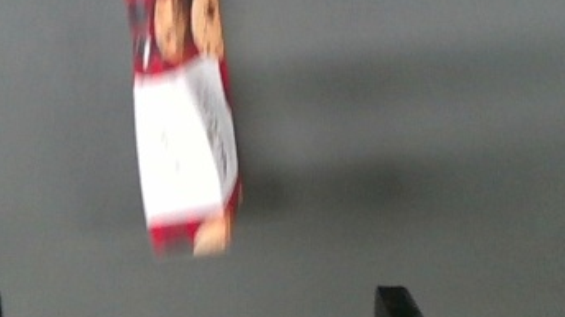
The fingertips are 9.5in off the table.
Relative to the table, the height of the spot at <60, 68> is 0.0in.
